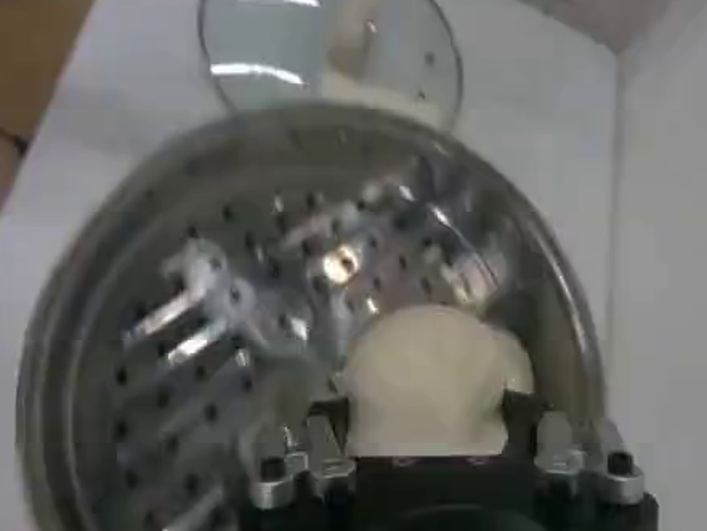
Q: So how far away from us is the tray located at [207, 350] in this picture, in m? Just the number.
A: 0.308
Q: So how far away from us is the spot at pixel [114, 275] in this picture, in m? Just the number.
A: 0.296
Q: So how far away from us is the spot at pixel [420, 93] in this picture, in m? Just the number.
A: 0.582
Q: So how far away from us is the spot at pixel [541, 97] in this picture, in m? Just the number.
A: 0.647
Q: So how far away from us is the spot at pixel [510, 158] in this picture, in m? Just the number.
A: 0.605
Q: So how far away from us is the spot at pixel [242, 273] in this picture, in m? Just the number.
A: 0.326
